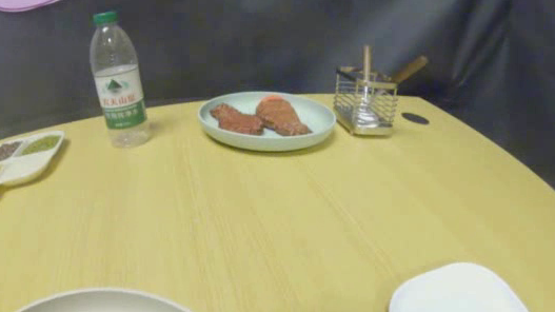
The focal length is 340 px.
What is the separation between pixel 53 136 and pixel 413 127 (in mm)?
666

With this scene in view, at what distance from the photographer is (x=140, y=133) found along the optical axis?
495 millimetres

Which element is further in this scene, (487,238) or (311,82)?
(311,82)

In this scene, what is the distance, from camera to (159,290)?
0.779 feet

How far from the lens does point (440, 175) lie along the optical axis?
473 mm

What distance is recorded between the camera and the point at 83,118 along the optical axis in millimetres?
724

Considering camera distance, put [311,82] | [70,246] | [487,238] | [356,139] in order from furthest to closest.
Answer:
[311,82] > [356,139] > [487,238] > [70,246]

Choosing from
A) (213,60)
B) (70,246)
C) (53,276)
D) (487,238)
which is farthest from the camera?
(213,60)

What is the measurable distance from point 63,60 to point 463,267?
825 millimetres

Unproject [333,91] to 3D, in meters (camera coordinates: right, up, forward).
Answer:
(0.142, 0.192, 0.856)

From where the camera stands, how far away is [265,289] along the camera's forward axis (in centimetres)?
24.8

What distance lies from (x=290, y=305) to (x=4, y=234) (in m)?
0.320

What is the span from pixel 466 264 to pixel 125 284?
0.309 meters

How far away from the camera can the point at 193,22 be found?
27.72 inches

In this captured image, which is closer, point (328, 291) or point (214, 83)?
point (328, 291)

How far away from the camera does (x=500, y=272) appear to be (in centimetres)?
28.5

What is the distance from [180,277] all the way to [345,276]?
0.138m

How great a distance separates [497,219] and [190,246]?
378mm

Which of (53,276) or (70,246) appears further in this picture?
(70,246)

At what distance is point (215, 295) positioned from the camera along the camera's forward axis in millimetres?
237

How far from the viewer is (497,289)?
24.8cm

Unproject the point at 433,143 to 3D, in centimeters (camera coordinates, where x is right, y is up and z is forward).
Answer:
(28.3, 4.4, 59.3)

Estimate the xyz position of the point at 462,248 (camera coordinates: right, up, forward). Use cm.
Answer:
(19.9, -9.3, 31.7)
